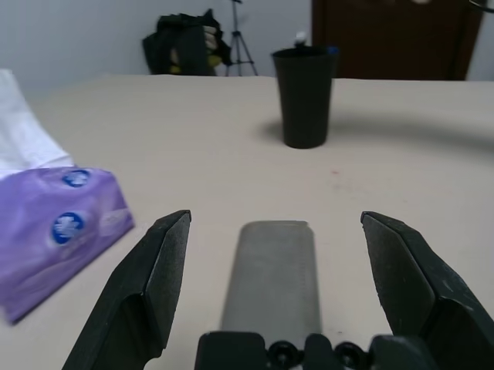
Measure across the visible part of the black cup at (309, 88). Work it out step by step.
Real size ≈ 13.0 cm
Opposite edges: (304, 46), (317, 145)
Apparent size = √((317 − 304)² + (145 − 46)²) = 100 px
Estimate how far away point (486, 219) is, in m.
0.25
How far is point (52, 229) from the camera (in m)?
0.22
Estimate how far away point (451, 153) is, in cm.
34.4
